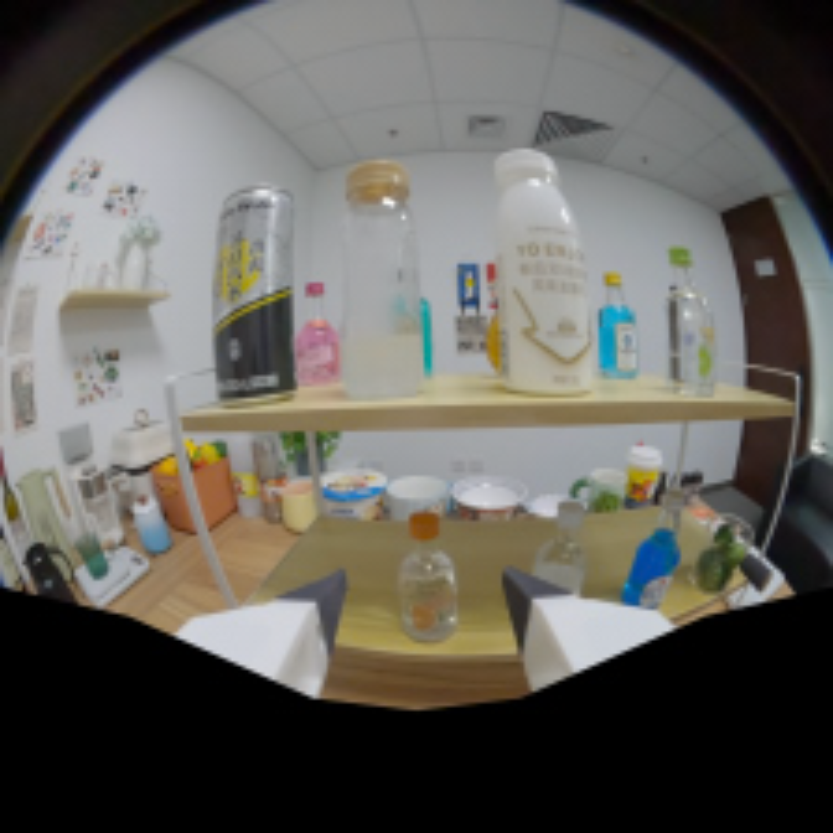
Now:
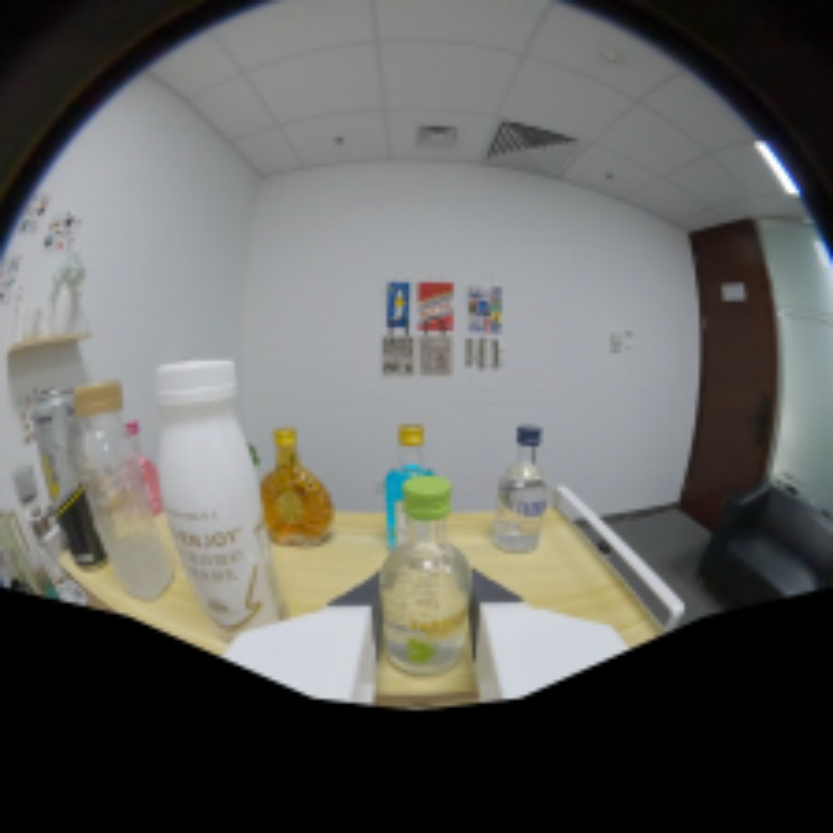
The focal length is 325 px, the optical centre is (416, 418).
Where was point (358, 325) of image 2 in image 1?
[431, 306]
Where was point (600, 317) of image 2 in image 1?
[655, 294]
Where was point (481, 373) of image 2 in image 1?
hidden
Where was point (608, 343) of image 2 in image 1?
[664, 319]
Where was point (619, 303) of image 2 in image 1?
[669, 280]
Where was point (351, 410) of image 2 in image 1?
hidden
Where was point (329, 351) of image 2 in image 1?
hidden
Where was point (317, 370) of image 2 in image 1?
hidden
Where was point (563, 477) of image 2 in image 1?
hidden
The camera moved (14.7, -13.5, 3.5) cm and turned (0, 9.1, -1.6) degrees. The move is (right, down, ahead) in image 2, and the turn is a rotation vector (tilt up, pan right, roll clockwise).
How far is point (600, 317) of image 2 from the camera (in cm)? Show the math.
Same point in image 1: (655, 294)
Lens distortion: too large to triangulate
Estimated depth ≈ 186.2 cm
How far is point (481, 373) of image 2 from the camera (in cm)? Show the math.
Same point in image 1: hidden, so can't triangulate
Estimated depth ≈ 191.6 cm
